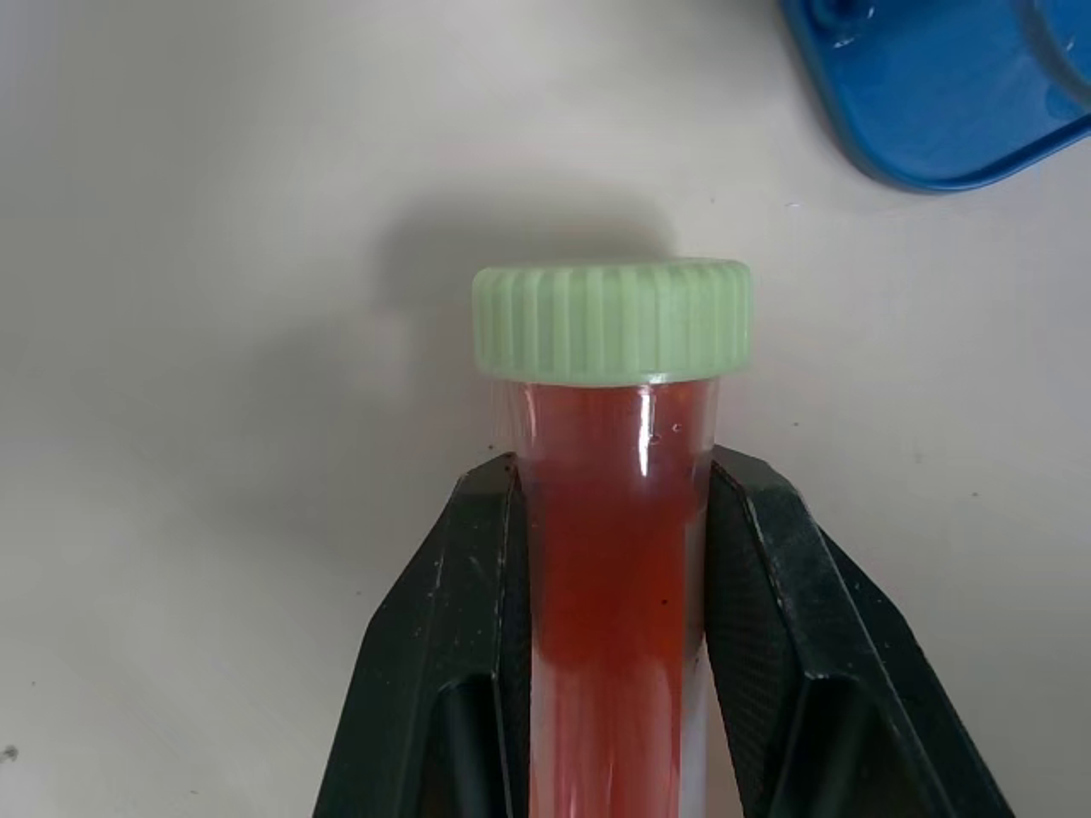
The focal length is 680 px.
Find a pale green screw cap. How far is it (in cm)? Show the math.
Pixel: (650, 322)
Endpoints: (474, 330), (750, 318)
Size in the image = √((750 - 474)² + (330 - 318)²) = 276 px
Real size ≈ 3.2 cm
Depth = focal length · real size / size in the image = 680 · 3.2 / 276 = 7.9 cm
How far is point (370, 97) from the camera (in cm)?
9.6
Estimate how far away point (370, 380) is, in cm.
10.3
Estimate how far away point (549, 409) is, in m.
0.080
